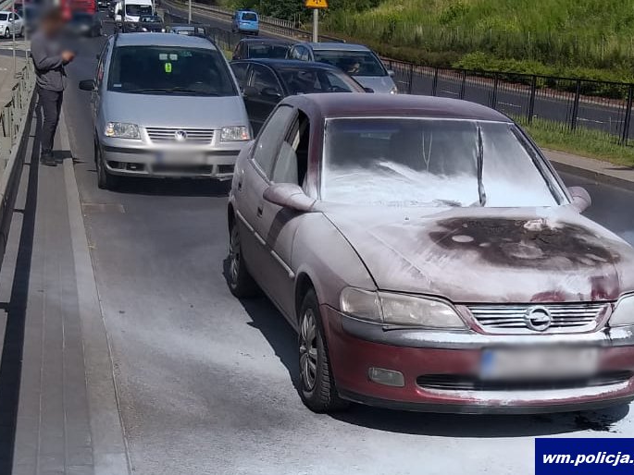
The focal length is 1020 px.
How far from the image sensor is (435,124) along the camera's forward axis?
6536 millimetres

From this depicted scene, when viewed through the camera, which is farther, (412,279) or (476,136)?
(476,136)

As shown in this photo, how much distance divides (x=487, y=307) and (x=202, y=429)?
1.60 m

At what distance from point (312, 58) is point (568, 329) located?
18649 millimetres

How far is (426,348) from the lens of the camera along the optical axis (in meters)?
4.78

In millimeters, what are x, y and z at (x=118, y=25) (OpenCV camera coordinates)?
(-3115, -3325, 16081)

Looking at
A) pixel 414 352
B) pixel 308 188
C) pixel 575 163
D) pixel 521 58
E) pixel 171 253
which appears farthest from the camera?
pixel 521 58

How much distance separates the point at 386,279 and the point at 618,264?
1.21 meters

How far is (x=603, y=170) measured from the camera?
1623 centimetres

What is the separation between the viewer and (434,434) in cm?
523

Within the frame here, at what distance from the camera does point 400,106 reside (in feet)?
21.9

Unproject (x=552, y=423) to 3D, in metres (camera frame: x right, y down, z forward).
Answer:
(1.24, 0.99, 5.39)

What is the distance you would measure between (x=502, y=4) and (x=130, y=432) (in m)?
60.7

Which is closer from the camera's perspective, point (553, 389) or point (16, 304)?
point (553, 389)

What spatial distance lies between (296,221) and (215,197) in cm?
688

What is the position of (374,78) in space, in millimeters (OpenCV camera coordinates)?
(1215, -3381, 21671)

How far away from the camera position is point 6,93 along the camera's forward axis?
2779cm

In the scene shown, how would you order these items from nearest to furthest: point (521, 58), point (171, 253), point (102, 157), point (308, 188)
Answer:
point (308, 188), point (171, 253), point (102, 157), point (521, 58)

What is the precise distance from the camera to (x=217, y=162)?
12.2 metres

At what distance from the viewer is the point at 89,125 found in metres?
20.3

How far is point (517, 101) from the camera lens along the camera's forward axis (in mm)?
24055

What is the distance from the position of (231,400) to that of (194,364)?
27.8 inches

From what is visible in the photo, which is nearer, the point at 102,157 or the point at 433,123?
the point at 433,123
